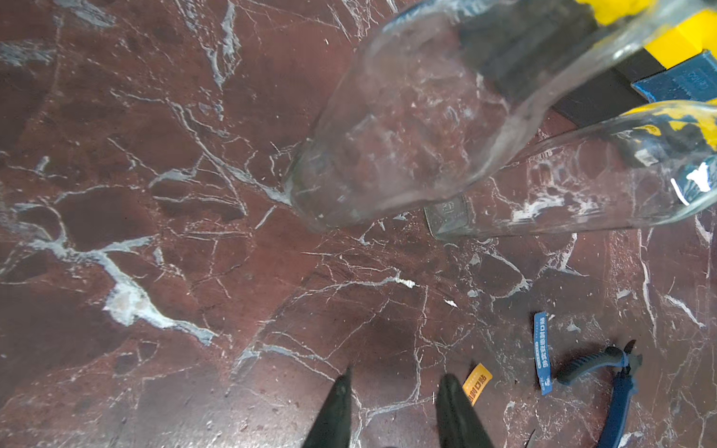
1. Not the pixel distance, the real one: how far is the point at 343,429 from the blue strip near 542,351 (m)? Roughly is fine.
Looks like 0.35 metres.
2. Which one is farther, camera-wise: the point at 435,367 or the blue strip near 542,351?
That would be the blue strip near 542,351.
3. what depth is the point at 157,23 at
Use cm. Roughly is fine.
Approximately 24 centimetres.
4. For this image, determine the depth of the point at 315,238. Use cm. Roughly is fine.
About 27 centimetres.
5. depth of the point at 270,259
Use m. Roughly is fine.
Roughly 0.25 metres from the viewpoint.
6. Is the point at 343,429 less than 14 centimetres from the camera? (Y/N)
Y
